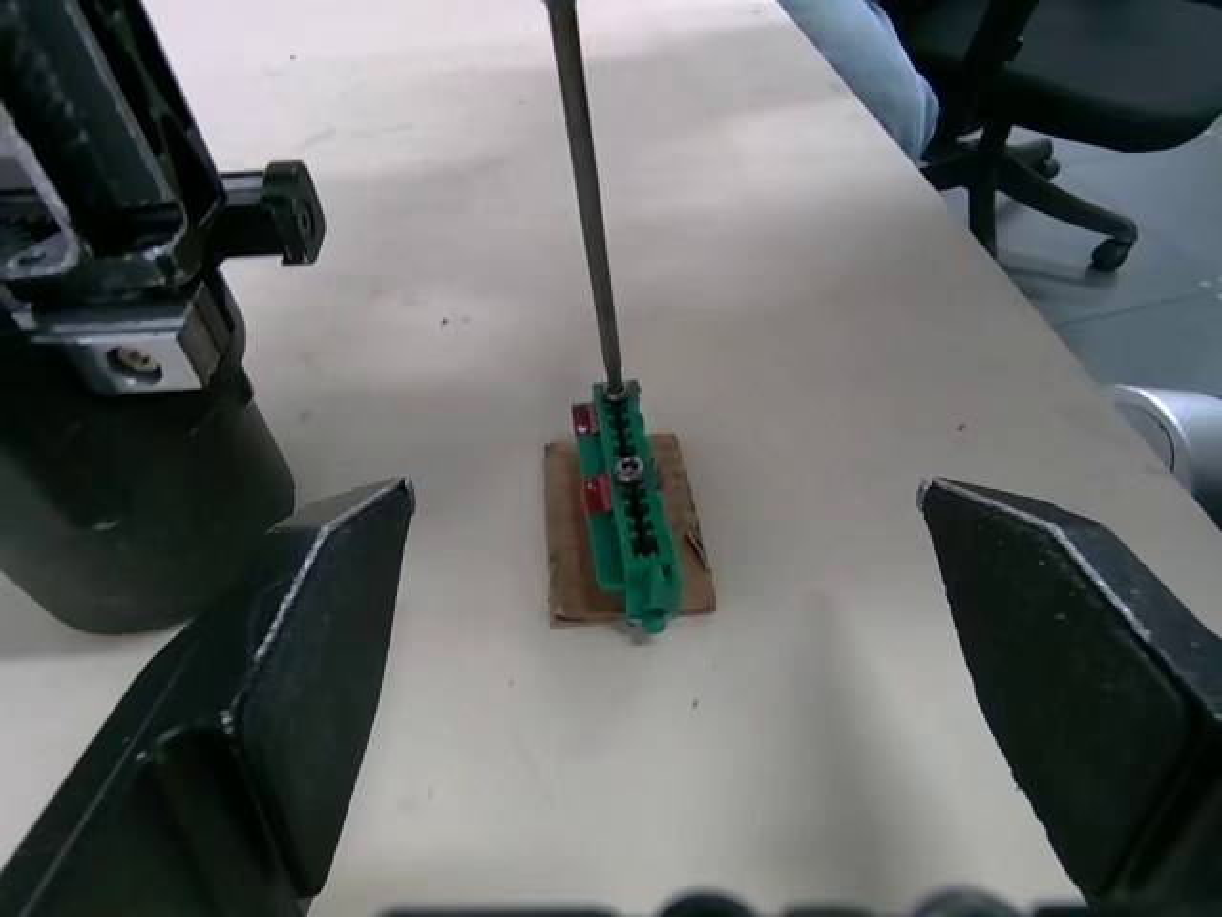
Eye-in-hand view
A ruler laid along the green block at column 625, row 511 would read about 0.049 metres.
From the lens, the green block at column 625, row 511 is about 0.128 metres away.
